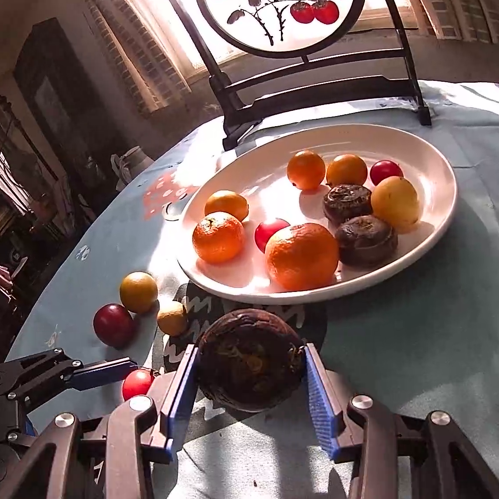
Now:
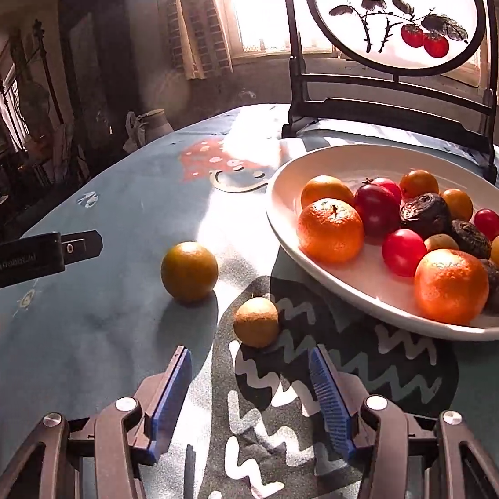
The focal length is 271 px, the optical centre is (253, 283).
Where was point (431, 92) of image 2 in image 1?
[345, 58]
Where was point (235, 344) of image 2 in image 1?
[166, 336]
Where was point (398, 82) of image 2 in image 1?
[309, 62]
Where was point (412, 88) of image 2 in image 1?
[324, 61]
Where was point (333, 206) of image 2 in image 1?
[209, 220]
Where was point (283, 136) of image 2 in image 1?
[225, 149]
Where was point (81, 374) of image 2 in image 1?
hidden
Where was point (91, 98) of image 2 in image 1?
[75, 150]
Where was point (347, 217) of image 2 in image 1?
[218, 226]
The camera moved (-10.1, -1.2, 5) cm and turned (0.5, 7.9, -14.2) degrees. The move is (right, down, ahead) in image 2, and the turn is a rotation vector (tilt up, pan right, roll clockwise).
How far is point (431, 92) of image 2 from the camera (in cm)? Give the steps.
In image 1: (345, 58)
Lens distortion: too large to triangulate
Depth by eye ≈ 27.6 cm
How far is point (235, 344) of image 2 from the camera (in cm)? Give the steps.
In image 1: (166, 336)
Lens distortion: small
Corrected for the turn = (166, 336) rotated by (-0.5, -7.9, 14.2) degrees = (111, 312)
Disparity in x = 111 − 235 = -124 px
Pixels from centre = 111 − 253 = -142 px
Depth = (focal length × move right − pixels from centre × move ahead) / disparity = (271 × (-10.1) − (-142) × 5) / (-124) = (-2737.1 − (-710)) / (-124) = -2027.1 / (-124) = 16.3 cm
